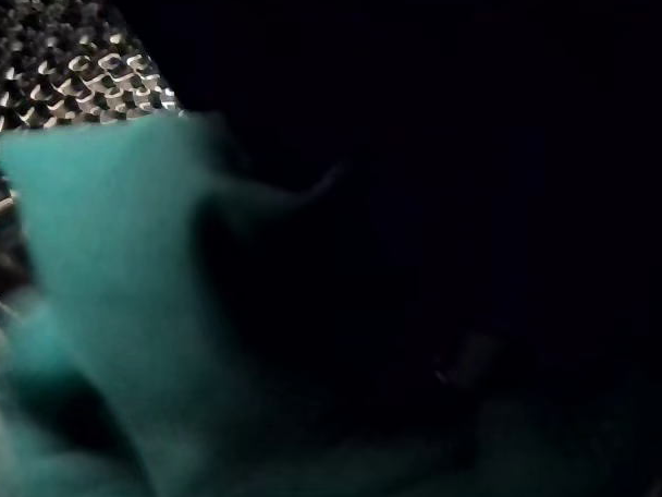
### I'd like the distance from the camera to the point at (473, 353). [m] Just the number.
0.067

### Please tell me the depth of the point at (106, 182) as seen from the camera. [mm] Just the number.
48

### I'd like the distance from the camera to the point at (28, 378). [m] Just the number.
0.051

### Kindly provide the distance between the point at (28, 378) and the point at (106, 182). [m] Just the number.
0.032

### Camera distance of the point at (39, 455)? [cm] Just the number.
5.0

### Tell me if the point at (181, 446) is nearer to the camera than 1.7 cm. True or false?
false

